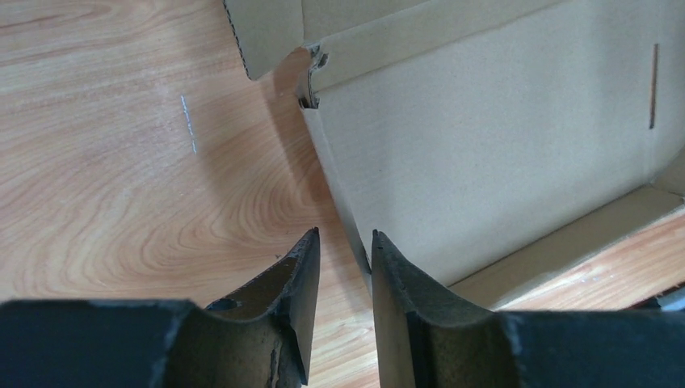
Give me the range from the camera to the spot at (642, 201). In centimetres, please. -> 21.8
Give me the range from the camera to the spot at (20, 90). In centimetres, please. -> 11.5
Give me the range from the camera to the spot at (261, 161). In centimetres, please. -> 14.8
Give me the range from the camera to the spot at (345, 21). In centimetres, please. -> 13.4
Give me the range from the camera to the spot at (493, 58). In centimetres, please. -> 16.5
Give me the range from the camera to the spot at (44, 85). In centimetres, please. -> 11.7
